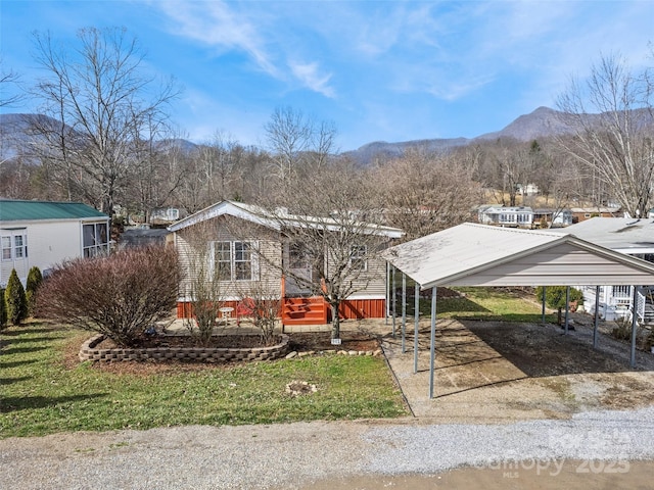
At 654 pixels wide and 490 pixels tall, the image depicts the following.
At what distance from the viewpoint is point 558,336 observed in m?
12.2

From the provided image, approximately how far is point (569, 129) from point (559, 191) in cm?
3155

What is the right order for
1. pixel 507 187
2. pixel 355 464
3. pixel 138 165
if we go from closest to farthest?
pixel 355 464, pixel 138 165, pixel 507 187

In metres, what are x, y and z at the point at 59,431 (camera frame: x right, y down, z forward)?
(-4.05, 2.83, 6.53)

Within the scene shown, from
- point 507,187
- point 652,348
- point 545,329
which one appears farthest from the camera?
point 507,187

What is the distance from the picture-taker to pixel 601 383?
8.63 m

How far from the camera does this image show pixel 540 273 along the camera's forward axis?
792 cm

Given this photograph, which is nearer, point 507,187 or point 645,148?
point 645,148

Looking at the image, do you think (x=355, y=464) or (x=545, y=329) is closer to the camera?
(x=355, y=464)

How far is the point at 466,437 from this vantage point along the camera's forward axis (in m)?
6.30

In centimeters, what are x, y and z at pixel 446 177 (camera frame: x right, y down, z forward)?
(625, -357, 2261)

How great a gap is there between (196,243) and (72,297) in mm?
3993

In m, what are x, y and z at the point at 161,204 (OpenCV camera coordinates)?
(-14.04, -3.43, 36.66)

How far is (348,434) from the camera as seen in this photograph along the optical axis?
20.9ft

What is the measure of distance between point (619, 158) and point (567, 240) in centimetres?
1266

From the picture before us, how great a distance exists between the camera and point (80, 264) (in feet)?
34.3

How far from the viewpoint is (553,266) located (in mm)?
7949

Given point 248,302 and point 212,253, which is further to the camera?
point 212,253

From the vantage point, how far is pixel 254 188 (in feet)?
114

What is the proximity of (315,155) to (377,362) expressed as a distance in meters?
36.0

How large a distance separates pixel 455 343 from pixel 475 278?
453cm

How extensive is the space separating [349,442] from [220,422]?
212 centimetres

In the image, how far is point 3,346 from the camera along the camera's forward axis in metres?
11.4
